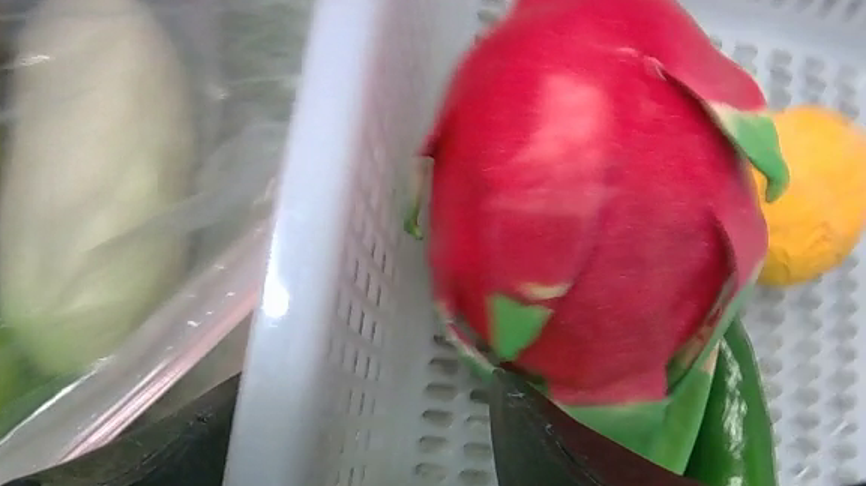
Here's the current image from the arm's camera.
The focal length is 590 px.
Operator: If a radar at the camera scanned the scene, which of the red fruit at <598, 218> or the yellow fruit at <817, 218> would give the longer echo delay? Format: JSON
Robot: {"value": "the yellow fruit"}
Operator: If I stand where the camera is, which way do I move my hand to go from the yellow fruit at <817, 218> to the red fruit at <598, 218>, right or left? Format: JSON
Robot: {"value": "left"}
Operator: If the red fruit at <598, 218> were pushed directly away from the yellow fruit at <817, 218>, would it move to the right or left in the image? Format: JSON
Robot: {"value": "left"}
